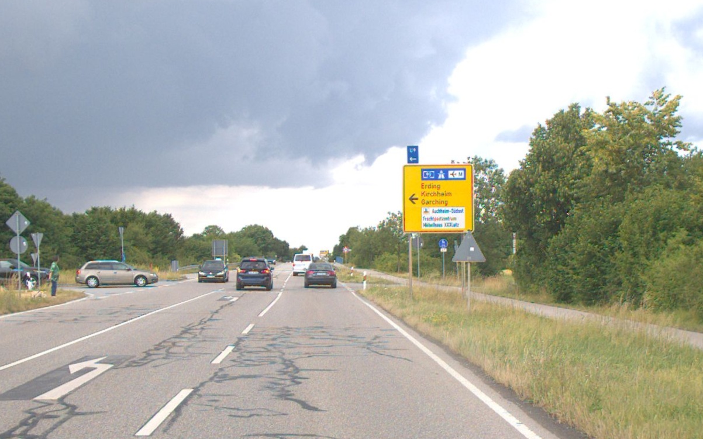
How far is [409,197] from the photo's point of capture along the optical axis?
34538 millimetres

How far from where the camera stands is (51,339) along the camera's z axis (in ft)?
58.5

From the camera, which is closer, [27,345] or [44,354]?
[44,354]

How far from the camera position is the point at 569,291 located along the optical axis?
119 ft

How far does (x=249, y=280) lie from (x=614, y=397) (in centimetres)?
4012

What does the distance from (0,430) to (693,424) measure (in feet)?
19.2

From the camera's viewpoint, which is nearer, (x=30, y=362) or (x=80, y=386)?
(x=80, y=386)

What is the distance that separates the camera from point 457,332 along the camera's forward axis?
17.4m

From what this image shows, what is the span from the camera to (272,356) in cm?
1499

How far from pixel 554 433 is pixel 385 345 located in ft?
27.8

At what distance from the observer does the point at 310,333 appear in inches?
774

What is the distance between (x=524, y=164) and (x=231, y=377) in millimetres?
32771

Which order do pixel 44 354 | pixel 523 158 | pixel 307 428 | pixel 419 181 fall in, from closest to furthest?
pixel 307 428 < pixel 44 354 < pixel 419 181 < pixel 523 158

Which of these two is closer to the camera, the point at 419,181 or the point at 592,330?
the point at 592,330

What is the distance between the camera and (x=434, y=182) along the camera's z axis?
113 feet

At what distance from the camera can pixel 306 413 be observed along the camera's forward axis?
9320 mm

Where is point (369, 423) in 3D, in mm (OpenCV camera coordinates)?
(167, 1837, 8848)

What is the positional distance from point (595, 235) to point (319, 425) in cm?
2642

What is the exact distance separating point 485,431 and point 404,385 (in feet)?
10.5

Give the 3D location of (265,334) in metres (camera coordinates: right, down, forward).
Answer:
(-1.78, 2.28, 19.49)

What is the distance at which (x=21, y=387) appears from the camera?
11.0m

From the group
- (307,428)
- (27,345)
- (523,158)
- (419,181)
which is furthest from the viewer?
(523,158)

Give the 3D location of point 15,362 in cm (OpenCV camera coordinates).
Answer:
(-498, 202, 1390)
